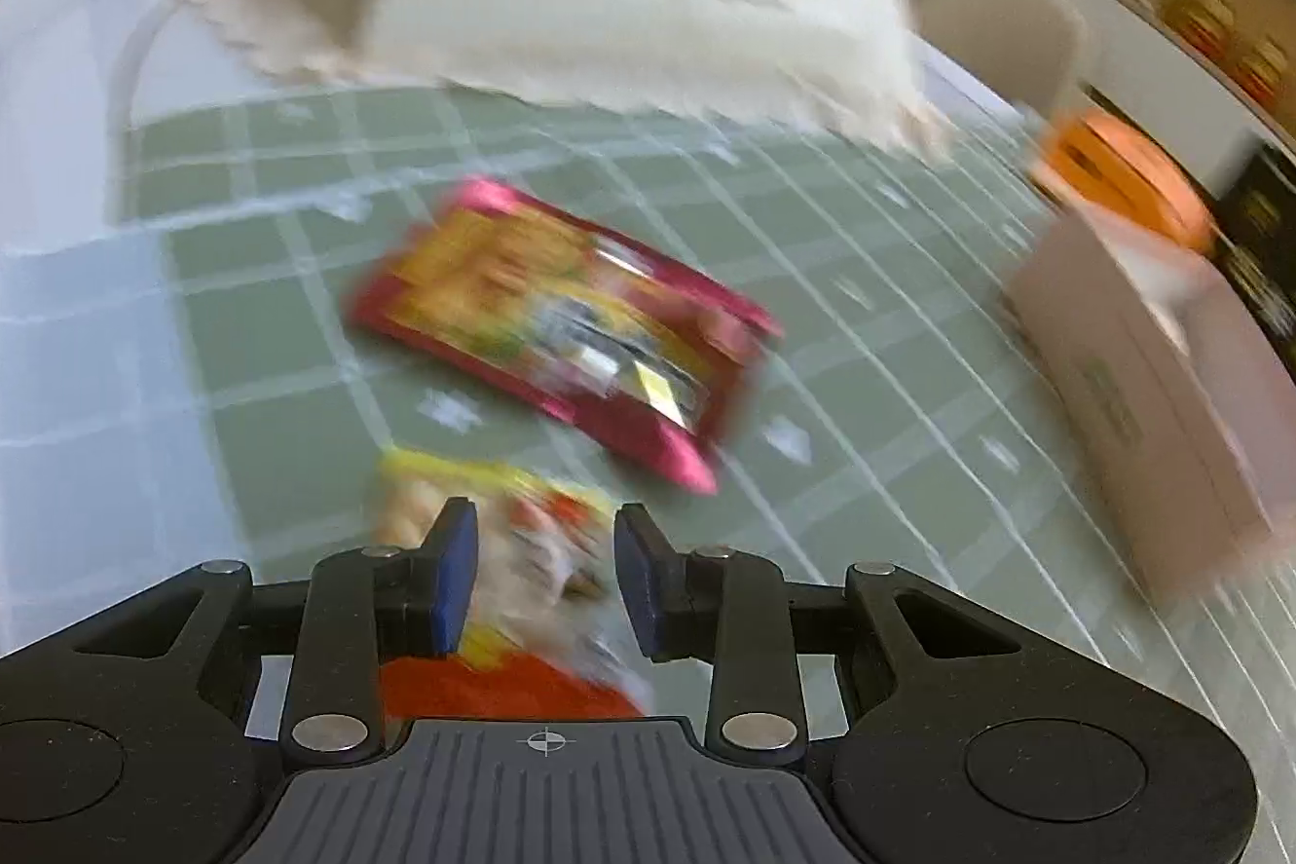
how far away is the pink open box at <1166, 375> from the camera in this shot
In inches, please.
9.1 inches, roughly.
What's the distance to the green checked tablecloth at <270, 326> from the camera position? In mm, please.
The depth is 223 millimeters.
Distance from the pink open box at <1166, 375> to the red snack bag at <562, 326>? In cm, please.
They're about 26.5 centimeters apart.
